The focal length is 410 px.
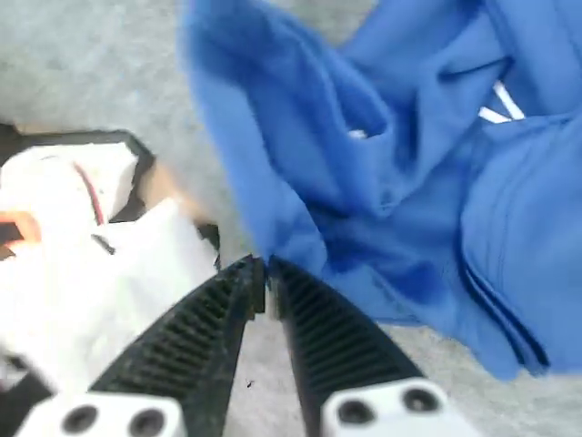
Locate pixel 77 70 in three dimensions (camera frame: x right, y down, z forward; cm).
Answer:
(-8.1, -5.6, 16.2)

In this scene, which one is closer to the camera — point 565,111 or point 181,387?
point 181,387

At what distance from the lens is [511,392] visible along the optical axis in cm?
20.2

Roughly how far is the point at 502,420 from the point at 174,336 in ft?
0.64

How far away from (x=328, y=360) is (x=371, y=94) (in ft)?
0.28

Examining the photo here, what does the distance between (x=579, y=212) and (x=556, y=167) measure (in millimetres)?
20

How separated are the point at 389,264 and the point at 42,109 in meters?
0.16

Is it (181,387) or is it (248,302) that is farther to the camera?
(248,302)

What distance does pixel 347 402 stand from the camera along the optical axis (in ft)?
0.25

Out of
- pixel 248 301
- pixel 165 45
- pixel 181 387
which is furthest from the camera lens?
pixel 165 45

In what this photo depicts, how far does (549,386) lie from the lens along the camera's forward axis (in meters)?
0.20

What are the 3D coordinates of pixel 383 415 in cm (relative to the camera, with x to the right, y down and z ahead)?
(1.7, 3.5, 7.2)

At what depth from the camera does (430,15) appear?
130 millimetres

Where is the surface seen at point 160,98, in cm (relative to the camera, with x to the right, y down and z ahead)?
(-4.9, -4.5, 16.1)

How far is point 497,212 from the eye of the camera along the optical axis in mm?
154

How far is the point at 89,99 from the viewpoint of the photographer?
16.7 cm

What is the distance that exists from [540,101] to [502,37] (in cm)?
2.6

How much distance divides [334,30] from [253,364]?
172 millimetres

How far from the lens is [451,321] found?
16.6 centimetres

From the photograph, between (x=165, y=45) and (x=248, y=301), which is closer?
(x=248, y=301)

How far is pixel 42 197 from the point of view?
17.4 cm

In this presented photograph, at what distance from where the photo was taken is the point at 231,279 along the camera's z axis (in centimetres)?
12.1

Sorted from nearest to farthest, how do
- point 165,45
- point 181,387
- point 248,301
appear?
1. point 181,387
2. point 248,301
3. point 165,45
